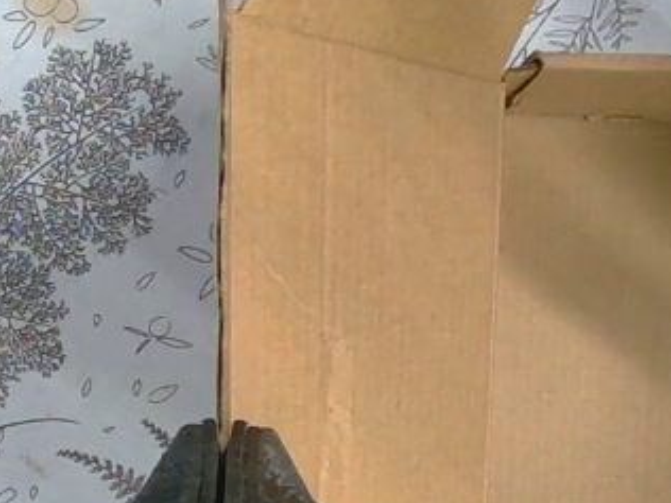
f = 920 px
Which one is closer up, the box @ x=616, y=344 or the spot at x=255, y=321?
the spot at x=255, y=321

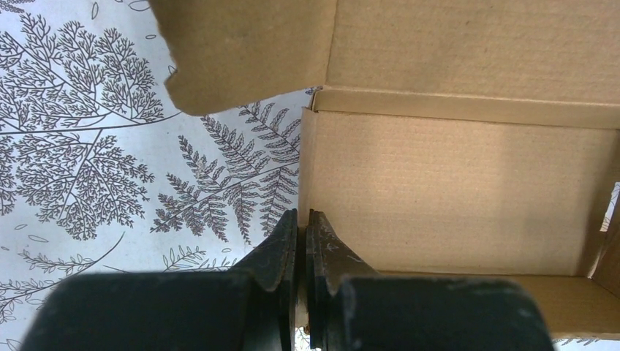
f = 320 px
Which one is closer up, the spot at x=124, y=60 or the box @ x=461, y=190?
the spot at x=124, y=60

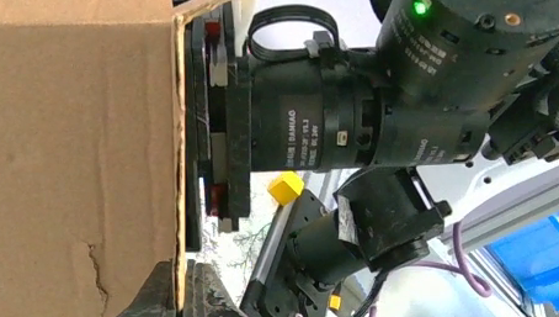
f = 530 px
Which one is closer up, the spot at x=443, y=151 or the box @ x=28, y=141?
the box @ x=28, y=141

